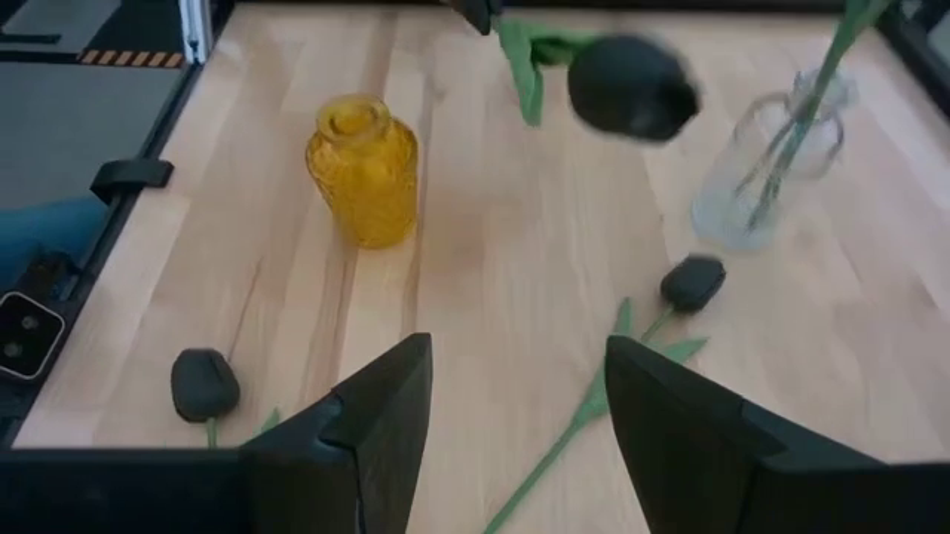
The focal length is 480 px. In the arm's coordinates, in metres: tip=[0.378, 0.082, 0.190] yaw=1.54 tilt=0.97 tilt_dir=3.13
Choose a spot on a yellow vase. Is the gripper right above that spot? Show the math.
Yellow vase: pixel (361, 147)
Spot straight below the gripper: (509, 499)
Gap right in the picture: about -0.085 m
Gap up in the picture: about 0.179 m
Picture right, in the arm's axes = (cos(yaw), sin(yaw)) = (cos(1.54), sin(1.54)) = (0.031, 1.000)
Picture up, in the arm's axes = (-sin(yaw), cos(yaw)) = (-1.000, 0.031)
Move = gap right * picture right + gap up * picture up = -0.085 * (0.031, 1.000) + 0.179 * (-1.000, 0.031) = (-0.182, -0.079) m
Goal = tip + move = (0.378, 0.082) + (-0.182, -0.079) = (0.196, 0.003) m
Distance to move = sqrt((-0.182)^2 + (-0.079)^2) = 0.198 m
Lined up (within 0.02 m)? 0.198 >= 0.02, so no
